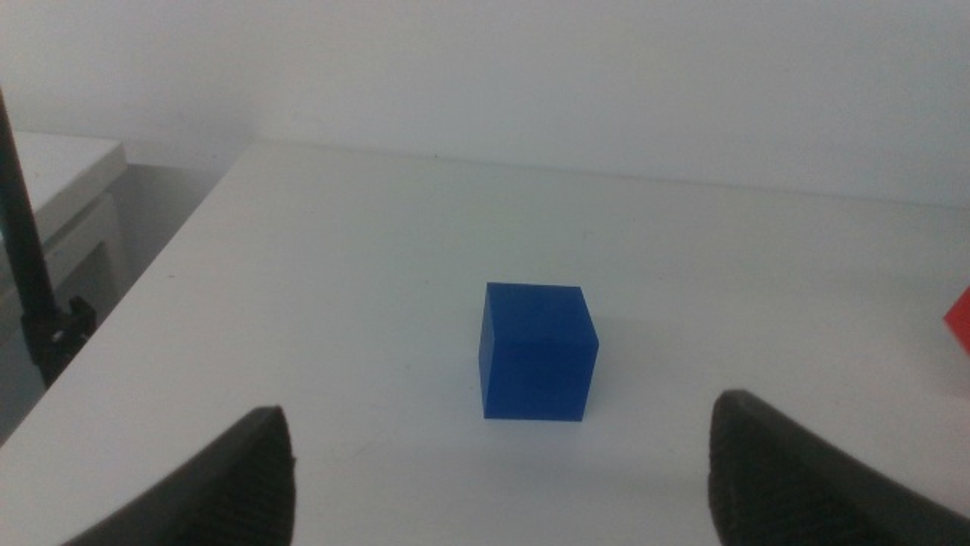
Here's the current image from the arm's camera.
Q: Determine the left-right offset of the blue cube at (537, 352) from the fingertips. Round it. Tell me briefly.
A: Close to 2 centimetres to the right.
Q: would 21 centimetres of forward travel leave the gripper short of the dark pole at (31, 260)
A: yep
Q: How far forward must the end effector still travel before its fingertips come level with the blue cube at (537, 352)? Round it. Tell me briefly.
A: 18 centimetres along the approach axis.
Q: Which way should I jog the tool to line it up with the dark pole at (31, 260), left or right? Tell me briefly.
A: Left, no doubt.
